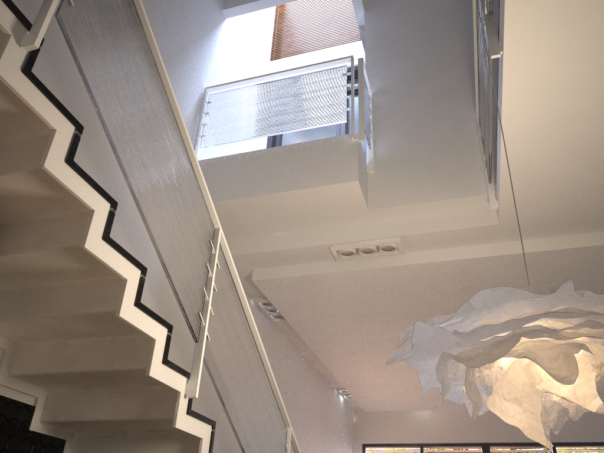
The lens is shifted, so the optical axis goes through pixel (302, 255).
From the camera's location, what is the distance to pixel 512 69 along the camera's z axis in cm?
298

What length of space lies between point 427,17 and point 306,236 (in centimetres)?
278

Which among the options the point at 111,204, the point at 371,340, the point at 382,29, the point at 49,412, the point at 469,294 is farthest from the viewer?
the point at 371,340

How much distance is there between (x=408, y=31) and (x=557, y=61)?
9.74ft

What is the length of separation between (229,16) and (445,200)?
3.53m

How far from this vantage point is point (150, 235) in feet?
7.93

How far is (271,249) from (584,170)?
8.76ft

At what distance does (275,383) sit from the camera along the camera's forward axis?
368 cm

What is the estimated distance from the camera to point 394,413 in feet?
33.3

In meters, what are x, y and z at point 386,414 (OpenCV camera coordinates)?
(1.65, 3.11, 10.21)

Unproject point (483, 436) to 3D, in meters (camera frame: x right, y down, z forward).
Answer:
(3.31, 3.29, 9.50)

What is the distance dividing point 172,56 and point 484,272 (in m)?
3.50

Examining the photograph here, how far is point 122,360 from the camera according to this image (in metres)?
2.50

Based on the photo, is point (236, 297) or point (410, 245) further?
point (410, 245)

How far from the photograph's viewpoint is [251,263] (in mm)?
5186

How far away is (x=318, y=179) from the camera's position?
4.39m

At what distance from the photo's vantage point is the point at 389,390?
28.3 feet

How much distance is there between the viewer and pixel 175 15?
4.92 m

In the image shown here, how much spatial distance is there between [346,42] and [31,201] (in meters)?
6.07

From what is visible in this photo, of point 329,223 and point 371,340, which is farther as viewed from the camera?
point 371,340

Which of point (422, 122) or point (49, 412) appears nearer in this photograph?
point (49, 412)

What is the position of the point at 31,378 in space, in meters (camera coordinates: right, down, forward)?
(-1.40, 0.64, 2.70)

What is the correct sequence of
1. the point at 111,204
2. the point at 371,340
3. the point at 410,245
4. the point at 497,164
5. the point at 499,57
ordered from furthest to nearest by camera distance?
the point at 371,340, the point at 410,245, the point at 497,164, the point at 499,57, the point at 111,204
